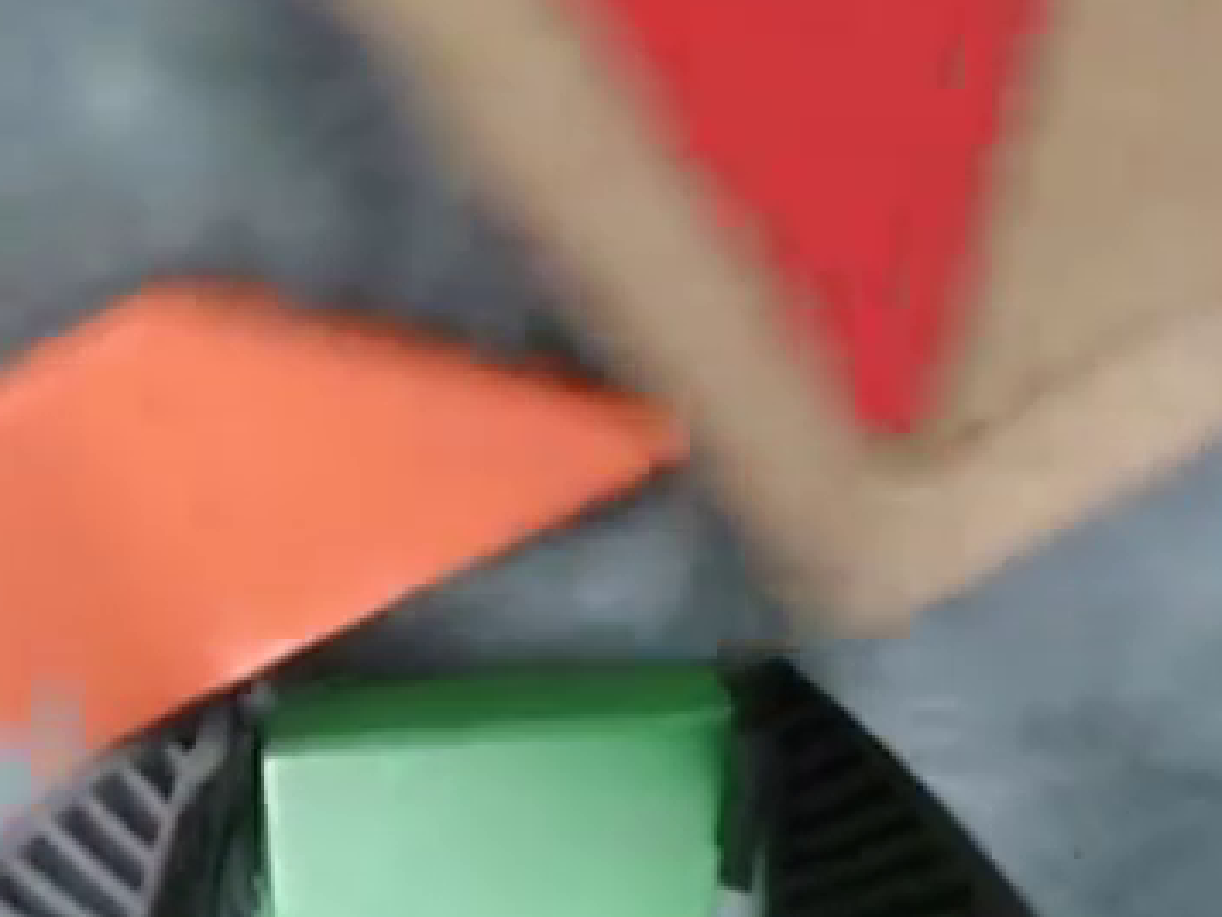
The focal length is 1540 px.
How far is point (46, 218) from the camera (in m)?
0.102
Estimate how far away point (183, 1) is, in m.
0.095
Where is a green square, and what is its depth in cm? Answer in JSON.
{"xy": [492, 891], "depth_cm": 11.8}
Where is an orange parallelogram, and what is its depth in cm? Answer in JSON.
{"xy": [125, 513], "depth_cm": 10.3}
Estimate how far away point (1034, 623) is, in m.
0.120
